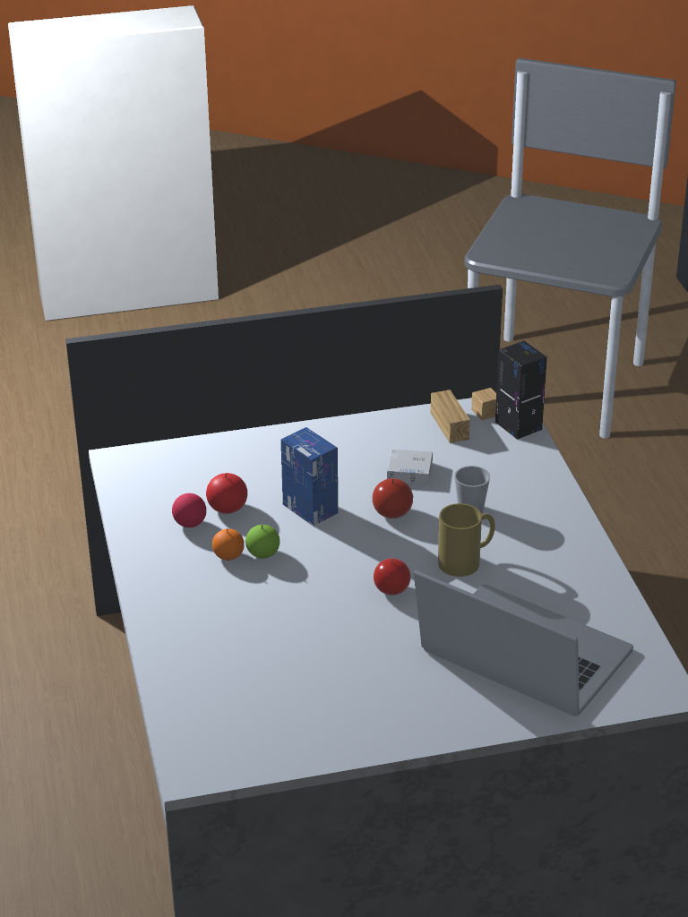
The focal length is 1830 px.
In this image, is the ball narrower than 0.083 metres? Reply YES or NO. YES
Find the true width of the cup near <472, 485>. 0.06 metres
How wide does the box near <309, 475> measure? 0.11 metres
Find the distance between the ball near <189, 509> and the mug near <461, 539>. 0.53 metres
